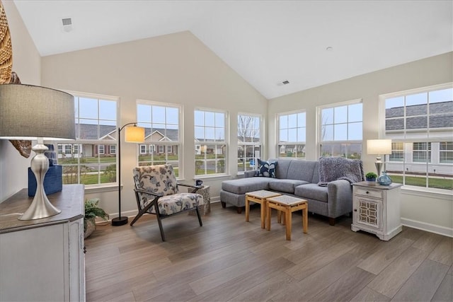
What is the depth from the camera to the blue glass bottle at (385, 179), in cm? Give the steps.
Edges: (377, 180), (391, 180)
Actual size parallel to the image plane: about 19.9 cm
Size in the image = 391 - 377 = 14 px
Focal length: about 220 px
Depth = focal length * actual size / size in the image = 220 * 19.9 / 14 = 312.7 cm
